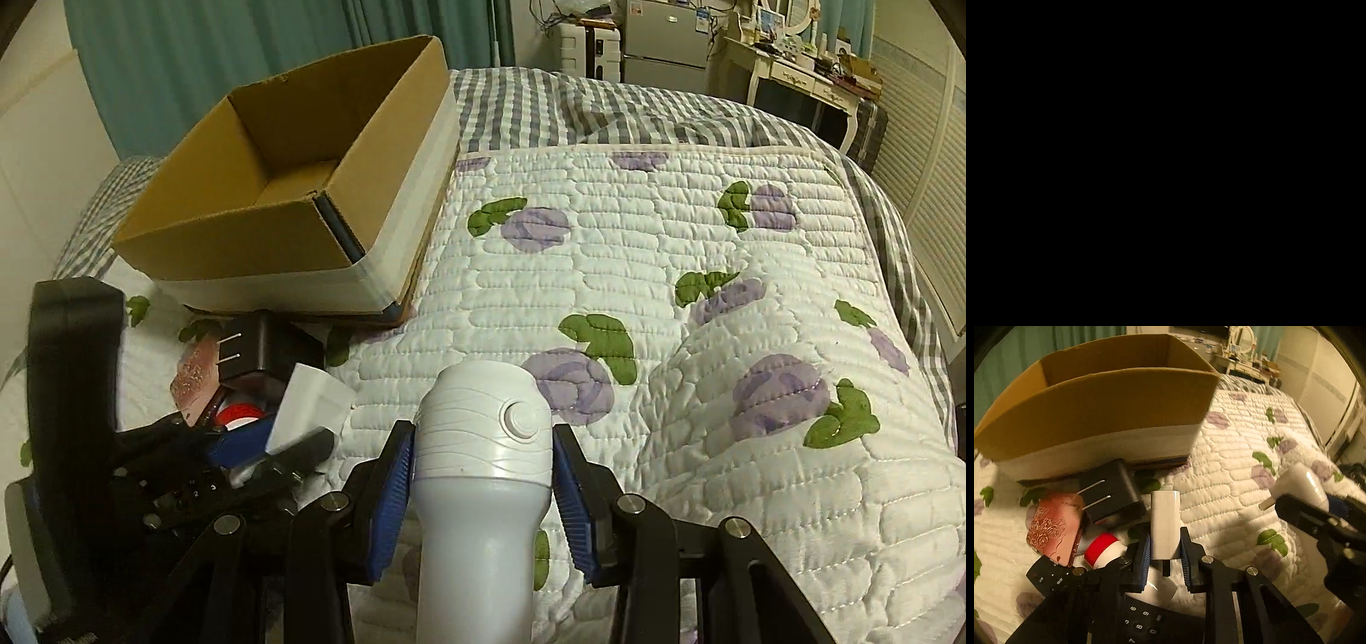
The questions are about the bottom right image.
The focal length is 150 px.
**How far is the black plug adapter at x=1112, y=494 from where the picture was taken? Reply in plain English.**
It's 98 millimeters away.

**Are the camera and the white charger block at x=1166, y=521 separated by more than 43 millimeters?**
yep

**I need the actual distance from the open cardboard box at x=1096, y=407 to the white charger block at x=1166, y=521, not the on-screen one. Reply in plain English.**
The distance is about 89 millimeters.

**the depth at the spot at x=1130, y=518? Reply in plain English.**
I'd estimate 123 millimeters.

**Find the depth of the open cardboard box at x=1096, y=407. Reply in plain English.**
Maybe 70 millimeters.

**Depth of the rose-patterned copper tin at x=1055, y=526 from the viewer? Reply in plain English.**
I'd estimate 106 millimeters.

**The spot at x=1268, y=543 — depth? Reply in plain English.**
128 millimeters, roughly.

